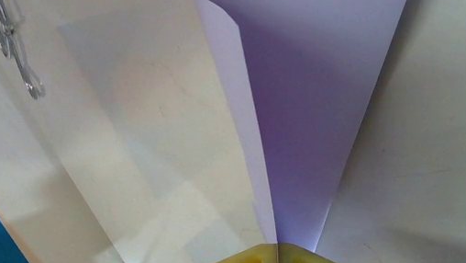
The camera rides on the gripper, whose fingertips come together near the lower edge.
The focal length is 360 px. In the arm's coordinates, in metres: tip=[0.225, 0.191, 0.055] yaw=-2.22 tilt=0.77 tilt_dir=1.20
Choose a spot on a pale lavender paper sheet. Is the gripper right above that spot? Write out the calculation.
Pale lavender paper sheet: at (299, 44)
Where the gripper would land: (369, 174)
Offset right in the picture ≈ -0.024 m
Offset up in the picture ≈ 0.042 m
Picture right, in the arm's axes = (cos(yaw), sin(yaw)) = (cos(-2.22), sin(-2.22)) = (-0.605, -0.797)
Picture up, in the arm's axes = (-sin(yaw), cos(yaw)) = (0.797, -0.605)
Move = offset right · picture right + offset up · picture up = -0.024 · (-0.605, -0.797) + 0.042 · (0.797, -0.605) = (0.048, -0.006) m
New position = tip + move = (0.225, 0.191) + (0.048, -0.006) = (0.273, 0.185) m
Length of the move = √(0.048² + (-0.006)²) = 0.048 m
Lined up (within 0.02 m)? 0.048 ≥ 0.02, so no
